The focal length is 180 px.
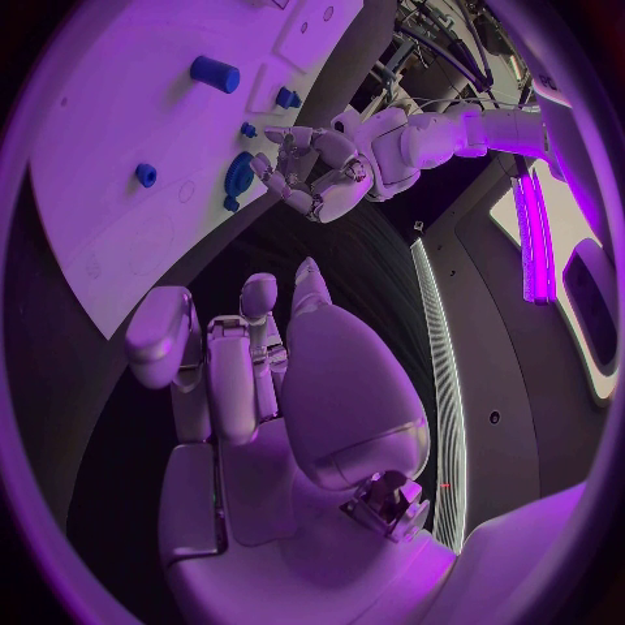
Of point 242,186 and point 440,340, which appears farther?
point 440,340

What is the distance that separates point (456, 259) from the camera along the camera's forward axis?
1.860 metres

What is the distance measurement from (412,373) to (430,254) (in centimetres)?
192.1

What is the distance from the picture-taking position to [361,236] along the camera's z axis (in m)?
1.606

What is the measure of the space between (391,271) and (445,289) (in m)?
0.927

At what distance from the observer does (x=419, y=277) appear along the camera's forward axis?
2.369 meters

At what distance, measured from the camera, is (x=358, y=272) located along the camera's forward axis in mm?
1313

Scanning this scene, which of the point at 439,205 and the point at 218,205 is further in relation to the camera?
the point at 439,205

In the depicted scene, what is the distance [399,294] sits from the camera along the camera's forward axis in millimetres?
1672

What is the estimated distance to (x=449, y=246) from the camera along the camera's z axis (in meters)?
2.037

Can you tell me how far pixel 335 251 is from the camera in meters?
1.221

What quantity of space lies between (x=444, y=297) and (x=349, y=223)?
1504mm

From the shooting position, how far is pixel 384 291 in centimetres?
148.8

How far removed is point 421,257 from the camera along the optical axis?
250.4 cm

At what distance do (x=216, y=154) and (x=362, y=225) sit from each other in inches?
71.99

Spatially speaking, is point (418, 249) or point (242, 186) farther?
point (418, 249)

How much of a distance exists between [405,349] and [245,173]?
1.521 m

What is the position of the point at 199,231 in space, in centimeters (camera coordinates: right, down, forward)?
(-16.2, -9.7, 22.3)

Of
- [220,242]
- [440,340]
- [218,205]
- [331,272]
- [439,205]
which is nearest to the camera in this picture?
[218,205]

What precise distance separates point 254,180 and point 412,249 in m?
3.254

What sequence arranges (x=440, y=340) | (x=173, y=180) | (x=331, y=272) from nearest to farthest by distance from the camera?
(x=173, y=180), (x=331, y=272), (x=440, y=340)

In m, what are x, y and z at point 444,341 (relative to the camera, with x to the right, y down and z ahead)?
(1.558, 0.272, 1.624)

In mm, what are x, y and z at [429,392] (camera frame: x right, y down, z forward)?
(1155, 615, 1366)
